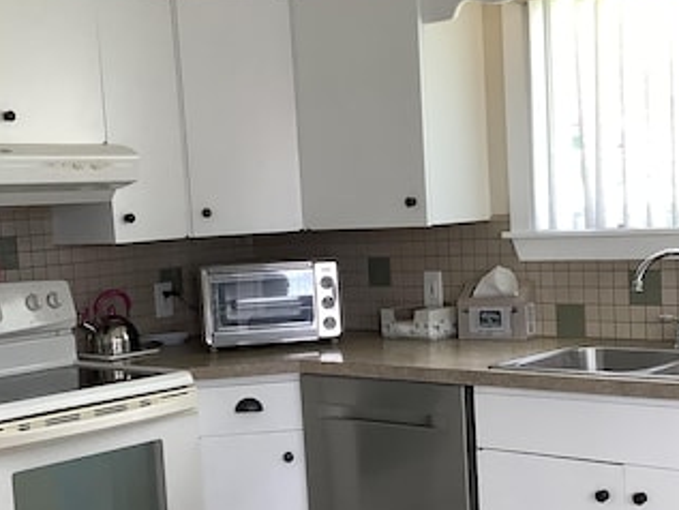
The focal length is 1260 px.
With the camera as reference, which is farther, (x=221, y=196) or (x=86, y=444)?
(x=221, y=196)

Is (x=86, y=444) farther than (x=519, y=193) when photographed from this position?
No

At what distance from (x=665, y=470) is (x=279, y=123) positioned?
5.77 feet

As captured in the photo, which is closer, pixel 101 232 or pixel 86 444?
pixel 86 444

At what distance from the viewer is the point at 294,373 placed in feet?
12.1

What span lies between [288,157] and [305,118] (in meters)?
0.13

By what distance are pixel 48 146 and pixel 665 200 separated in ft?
5.82

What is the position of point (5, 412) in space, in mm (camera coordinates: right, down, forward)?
(-822, 388, 3086)

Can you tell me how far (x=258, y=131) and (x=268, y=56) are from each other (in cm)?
24

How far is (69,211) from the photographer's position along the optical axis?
4.00m

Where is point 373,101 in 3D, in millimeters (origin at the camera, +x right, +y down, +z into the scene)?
(105, -466, 3856)

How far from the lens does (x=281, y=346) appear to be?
399cm

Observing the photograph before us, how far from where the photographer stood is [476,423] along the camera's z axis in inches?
129

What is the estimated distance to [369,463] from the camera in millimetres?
3516

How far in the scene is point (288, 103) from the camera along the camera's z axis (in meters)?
4.07

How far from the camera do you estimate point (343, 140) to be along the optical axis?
3.95 metres

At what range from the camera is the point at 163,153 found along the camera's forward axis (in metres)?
3.96

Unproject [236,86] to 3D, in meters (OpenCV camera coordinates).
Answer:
(-0.33, -0.53, 4.03)

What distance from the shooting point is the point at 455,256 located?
13.3 feet

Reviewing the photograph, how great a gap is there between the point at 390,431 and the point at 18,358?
45.9 inches

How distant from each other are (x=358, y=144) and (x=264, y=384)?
2.65 feet
